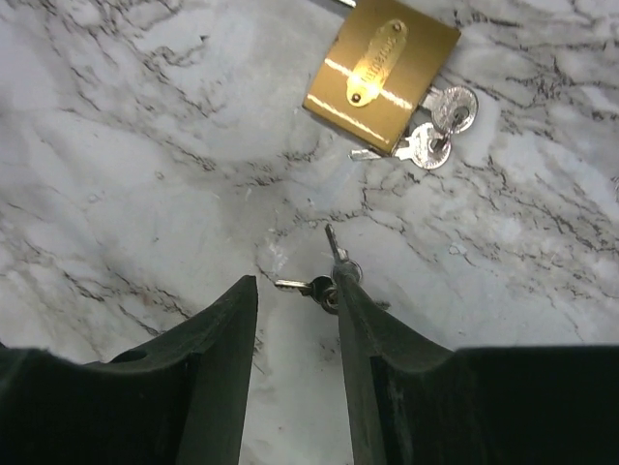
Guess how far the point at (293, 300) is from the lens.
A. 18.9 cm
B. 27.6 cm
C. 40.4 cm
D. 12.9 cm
A
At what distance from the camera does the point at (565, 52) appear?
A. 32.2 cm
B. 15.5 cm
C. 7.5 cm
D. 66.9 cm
B
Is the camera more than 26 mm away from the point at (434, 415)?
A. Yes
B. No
A
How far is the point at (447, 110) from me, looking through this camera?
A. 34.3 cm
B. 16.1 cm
B
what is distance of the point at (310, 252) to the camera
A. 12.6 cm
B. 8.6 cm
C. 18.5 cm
C
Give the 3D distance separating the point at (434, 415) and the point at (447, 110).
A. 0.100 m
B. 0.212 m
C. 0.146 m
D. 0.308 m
C
